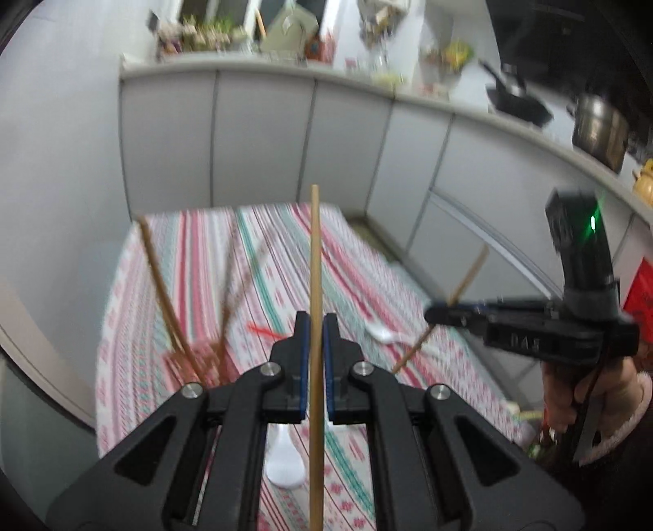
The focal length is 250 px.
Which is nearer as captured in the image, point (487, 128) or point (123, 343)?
point (123, 343)

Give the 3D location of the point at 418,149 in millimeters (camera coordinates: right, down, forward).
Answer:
(445, -478, 948)

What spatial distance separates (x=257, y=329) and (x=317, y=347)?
272mm

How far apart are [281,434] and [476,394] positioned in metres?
0.312

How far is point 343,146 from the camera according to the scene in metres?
1.081

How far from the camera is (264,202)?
1100 millimetres

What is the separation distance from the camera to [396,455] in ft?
0.142

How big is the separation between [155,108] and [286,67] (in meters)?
0.521

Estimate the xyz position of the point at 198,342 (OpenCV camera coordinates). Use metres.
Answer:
(-0.164, 0.114, 0.311)

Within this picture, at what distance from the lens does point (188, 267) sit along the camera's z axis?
42.9 cm

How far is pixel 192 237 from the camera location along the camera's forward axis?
1.661 feet

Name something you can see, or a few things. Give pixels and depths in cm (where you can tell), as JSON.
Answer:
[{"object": "pot", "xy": [600, 131]}, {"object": "striped tablecloth", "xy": [196, 262], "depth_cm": 44.5}, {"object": "pan", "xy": [518, 106]}, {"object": "wooden chopstick", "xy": [314, 253]}]

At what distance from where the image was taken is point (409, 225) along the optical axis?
108.3 cm

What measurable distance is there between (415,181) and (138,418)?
1.167 meters

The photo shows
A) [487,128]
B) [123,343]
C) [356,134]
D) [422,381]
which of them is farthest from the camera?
[356,134]

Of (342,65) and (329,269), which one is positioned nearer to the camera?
(329,269)

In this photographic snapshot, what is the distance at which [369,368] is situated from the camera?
76mm

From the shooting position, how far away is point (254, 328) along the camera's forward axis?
358mm
